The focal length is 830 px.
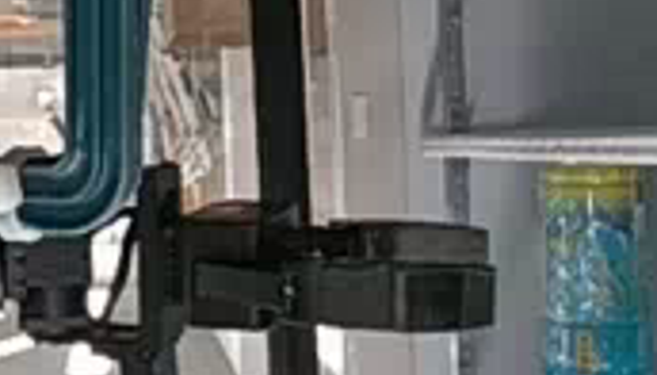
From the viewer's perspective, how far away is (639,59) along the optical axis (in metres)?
0.723

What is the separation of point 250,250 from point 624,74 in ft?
1.438

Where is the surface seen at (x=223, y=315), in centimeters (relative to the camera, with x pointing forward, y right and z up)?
(40.6, -5.3, -6.3)

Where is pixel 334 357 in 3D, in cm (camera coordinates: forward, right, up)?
(72.1, 0.2, -14.7)

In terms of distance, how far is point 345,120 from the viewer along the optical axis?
68.0 centimetres

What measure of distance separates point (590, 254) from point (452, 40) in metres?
0.216

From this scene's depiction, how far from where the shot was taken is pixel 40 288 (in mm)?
443

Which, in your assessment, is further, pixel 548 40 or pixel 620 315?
pixel 548 40

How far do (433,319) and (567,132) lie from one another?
0.486 ft

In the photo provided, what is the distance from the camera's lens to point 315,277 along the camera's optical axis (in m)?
0.370

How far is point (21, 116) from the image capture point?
854mm

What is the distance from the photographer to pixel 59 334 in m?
0.446

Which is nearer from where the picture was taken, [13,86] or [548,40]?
[548,40]

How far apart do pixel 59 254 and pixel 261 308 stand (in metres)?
0.126

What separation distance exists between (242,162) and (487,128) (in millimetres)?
230

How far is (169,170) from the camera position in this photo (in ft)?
1.454

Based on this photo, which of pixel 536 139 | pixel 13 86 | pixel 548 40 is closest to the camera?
pixel 536 139

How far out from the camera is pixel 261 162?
730 millimetres

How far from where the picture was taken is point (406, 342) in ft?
2.264

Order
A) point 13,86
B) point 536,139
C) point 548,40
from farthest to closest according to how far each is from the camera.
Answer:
1. point 13,86
2. point 548,40
3. point 536,139

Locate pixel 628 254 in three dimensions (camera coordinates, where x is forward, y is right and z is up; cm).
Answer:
(55.5, 18.4, -4.2)

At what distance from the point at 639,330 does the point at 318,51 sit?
0.346 m
